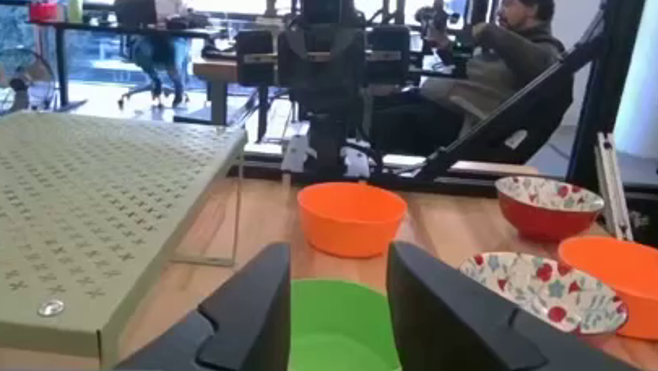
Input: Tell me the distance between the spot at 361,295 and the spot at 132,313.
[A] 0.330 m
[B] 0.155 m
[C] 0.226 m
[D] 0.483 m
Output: C
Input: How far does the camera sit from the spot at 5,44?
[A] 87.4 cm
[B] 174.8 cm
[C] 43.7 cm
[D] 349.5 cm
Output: D
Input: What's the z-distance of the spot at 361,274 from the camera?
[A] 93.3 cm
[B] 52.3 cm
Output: B
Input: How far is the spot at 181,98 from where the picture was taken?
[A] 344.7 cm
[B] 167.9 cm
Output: A
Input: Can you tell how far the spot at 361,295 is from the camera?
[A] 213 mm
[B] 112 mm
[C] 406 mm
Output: C
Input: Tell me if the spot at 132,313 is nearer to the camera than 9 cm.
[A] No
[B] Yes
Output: A
